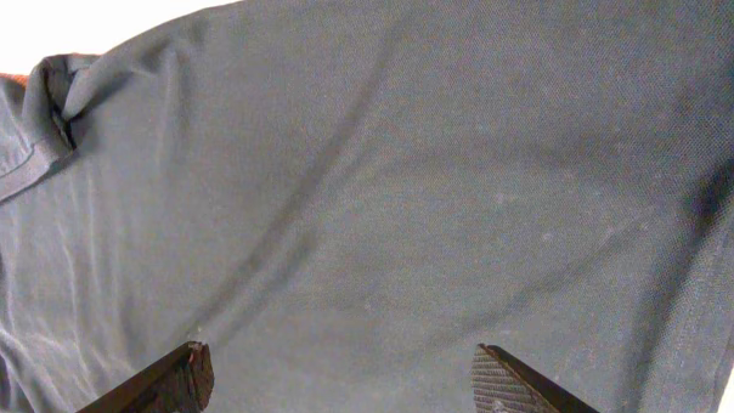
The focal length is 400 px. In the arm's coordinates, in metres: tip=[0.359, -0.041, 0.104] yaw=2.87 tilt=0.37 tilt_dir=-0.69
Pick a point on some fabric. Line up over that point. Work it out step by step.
Fabric: at (346, 188)
Spot straight below the gripper: (419, 227)
Gap right in the picture ≈ -0.040 m
Gap up in the picture ≈ 0.017 m
Picture right, in the arm's axes = (cos(yaw), sin(yaw)) = (cos(2.87), sin(2.87)) = (-0.963, 0.268)
Picture up, in the arm's axes = (-sin(yaw), cos(yaw)) = (-0.268, -0.963)
Move = gap right × picture right + gap up × picture up = -0.040 × (-0.963, 0.268) + 0.017 × (-0.268, -0.963) = (0.034, -0.027) m
New position = tip + move = (0.359, -0.041) + (0.034, -0.027) = (0.393, -0.068) m
Distance to move = √(0.034² + (-0.027)²) = 0.043 m
Already lined up (within 0.02 m)? 0.043 ≥ 0.02, so no
